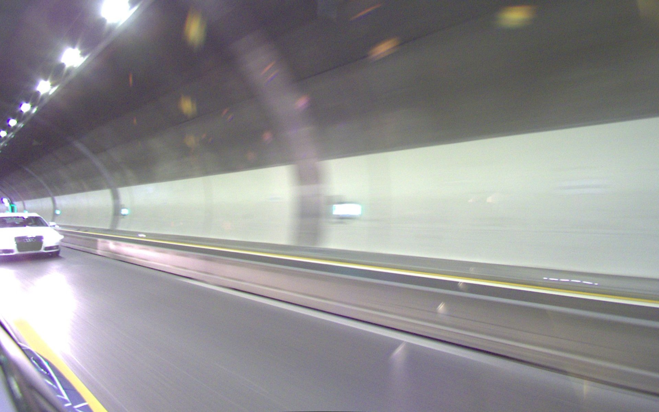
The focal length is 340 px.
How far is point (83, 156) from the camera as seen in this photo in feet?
81.7

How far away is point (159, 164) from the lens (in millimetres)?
19318

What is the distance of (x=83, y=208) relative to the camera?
31100 millimetres

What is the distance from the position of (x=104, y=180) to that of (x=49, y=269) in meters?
19.9

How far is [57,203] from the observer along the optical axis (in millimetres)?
37849

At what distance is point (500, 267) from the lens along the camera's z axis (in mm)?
7858

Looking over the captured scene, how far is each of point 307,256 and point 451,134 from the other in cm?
524

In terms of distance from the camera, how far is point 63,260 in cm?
1056

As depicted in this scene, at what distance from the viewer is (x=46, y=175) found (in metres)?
34.8

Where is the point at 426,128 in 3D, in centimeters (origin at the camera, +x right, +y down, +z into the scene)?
(273, -199, 917)

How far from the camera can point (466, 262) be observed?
8425 mm

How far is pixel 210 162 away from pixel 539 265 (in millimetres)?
13675

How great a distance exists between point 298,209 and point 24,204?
57409mm

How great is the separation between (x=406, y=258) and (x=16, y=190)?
2398 inches

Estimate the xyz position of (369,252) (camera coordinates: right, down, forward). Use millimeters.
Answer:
(1361, 1417, 10396)

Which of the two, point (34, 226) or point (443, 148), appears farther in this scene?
point (34, 226)

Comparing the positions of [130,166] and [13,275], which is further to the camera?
[130,166]

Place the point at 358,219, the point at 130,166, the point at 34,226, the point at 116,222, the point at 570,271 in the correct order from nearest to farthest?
the point at 570,271
the point at 358,219
the point at 34,226
the point at 130,166
the point at 116,222

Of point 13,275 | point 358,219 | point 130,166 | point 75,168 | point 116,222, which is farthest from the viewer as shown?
point 75,168

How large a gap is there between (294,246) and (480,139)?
695 centimetres

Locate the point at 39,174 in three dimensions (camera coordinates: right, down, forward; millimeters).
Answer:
(-29507, -3073, 35510)

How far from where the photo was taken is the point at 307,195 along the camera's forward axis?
497 inches

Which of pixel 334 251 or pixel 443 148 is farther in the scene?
pixel 334 251
